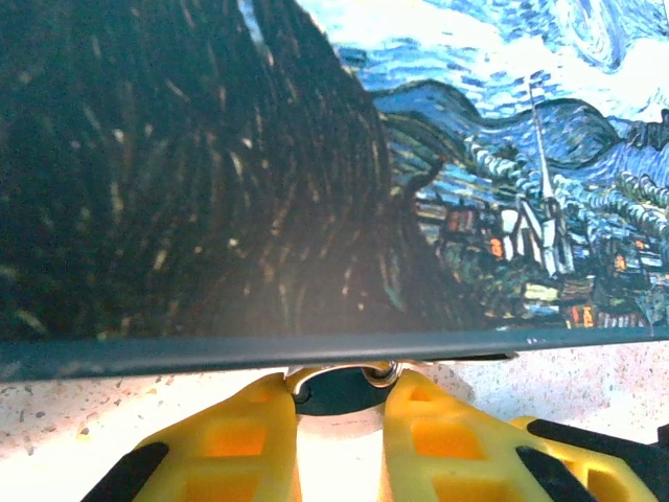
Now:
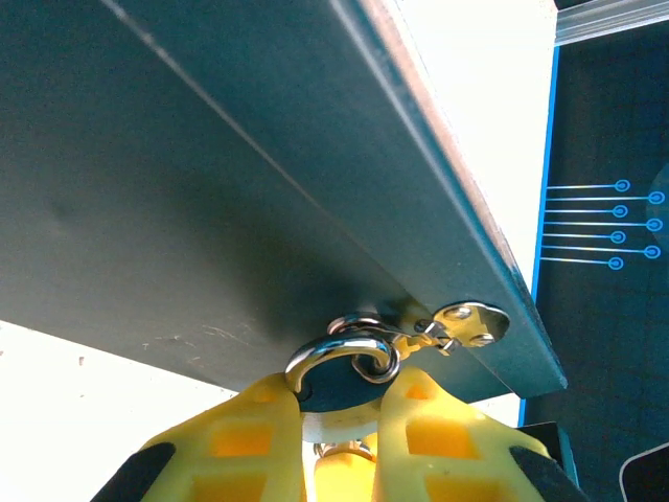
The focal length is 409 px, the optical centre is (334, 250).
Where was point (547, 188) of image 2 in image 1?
out of view
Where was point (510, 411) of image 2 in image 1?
out of view
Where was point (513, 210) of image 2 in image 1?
out of view
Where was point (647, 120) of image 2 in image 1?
out of view
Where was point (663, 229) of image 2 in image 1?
out of view
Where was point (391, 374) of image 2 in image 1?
moved
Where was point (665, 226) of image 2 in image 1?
out of view
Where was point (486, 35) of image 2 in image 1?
out of view
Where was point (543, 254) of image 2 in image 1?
out of view
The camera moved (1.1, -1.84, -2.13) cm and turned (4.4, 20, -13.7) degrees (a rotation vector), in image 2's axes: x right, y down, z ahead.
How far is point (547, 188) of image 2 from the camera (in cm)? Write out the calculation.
In image 1: out of view, so can't triangulate
Estimated depth ≈ 63.0 cm
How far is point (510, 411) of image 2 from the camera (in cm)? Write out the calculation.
In image 1: out of view, so can't triangulate
Estimated depth ≈ 52.6 cm
